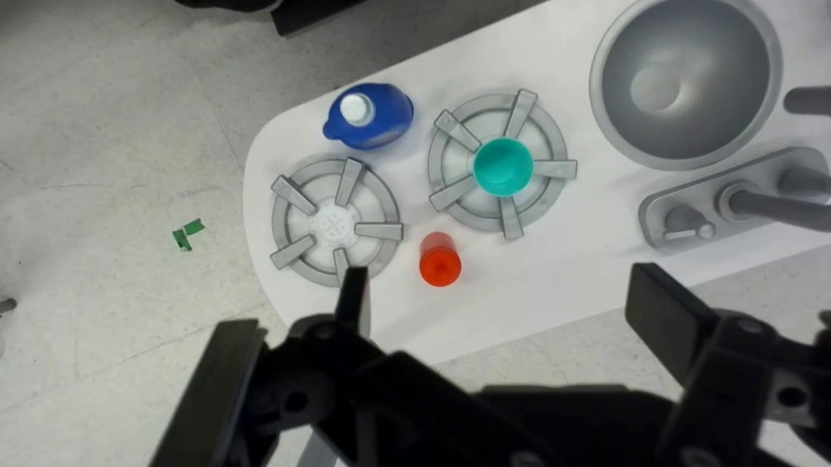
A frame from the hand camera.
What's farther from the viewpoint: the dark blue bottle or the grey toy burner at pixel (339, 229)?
the grey toy burner

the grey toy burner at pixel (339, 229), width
0.132 m

